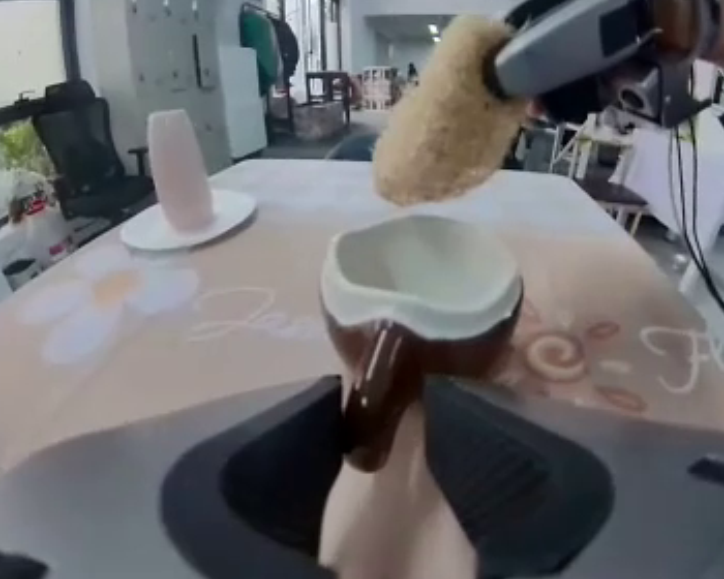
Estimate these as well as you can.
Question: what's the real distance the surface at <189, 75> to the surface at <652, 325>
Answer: 2672 mm

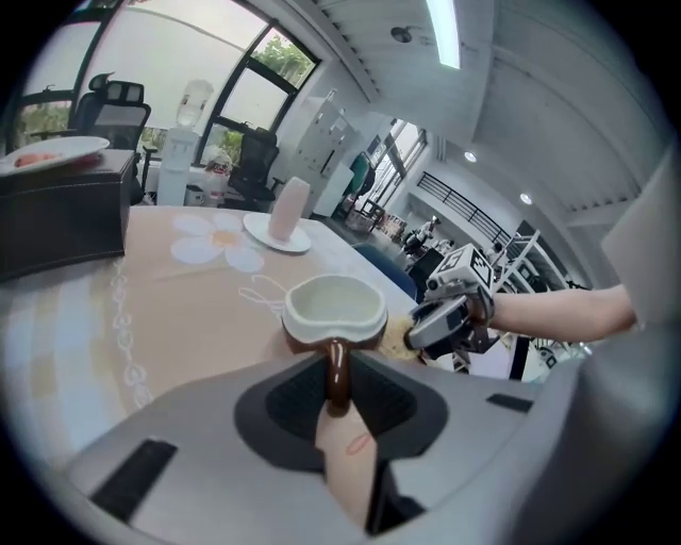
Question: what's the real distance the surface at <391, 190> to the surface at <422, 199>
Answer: 1020 mm

